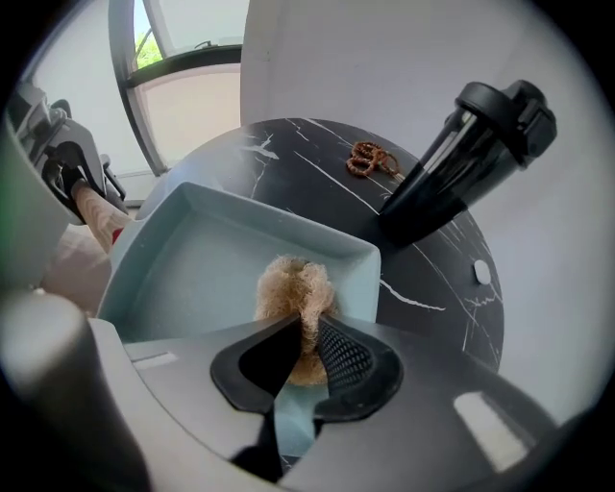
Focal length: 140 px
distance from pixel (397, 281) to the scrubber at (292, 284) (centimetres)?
Around 13 cm, point to point.
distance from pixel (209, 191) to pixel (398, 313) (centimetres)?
Around 23 cm, point to point.
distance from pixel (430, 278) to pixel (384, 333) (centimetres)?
Around 16 cm, point to point.
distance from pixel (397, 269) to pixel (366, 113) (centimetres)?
Around 67 cm, point to point.
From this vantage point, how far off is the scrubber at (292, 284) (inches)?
4 in from the camera.
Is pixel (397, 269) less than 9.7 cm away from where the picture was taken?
No
